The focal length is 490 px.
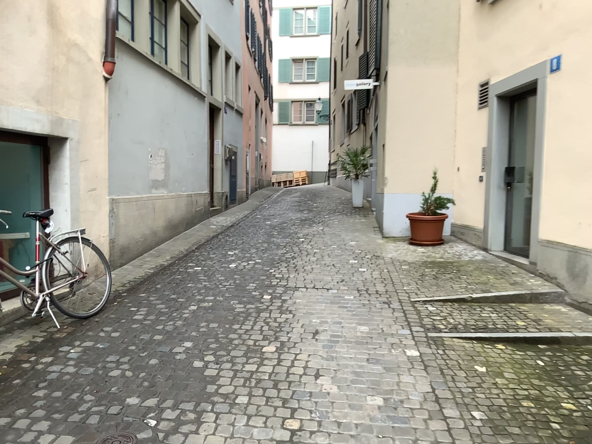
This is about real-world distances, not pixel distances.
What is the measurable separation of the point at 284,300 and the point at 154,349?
57.1 inches

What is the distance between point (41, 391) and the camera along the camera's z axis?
286cm

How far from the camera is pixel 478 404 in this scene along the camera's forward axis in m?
2.81

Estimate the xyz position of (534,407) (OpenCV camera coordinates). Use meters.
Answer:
(1.39, 1.06, 2.82)

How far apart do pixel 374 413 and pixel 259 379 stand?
75 centimetres

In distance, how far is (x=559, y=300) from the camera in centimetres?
474

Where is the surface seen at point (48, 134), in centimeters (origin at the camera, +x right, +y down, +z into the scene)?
(-211, -77, 429)

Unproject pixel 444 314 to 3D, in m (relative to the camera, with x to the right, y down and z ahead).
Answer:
(1.33, 0.80, 4.28)

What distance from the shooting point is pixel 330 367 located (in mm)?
3211

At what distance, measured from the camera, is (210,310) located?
14.3 feet

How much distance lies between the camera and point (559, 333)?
3.89m

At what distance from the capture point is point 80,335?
3734 mm

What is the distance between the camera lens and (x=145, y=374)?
3.10m

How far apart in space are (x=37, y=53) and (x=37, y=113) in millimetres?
497

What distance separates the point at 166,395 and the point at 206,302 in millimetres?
1738

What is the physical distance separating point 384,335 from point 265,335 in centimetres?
91

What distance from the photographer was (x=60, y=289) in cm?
397
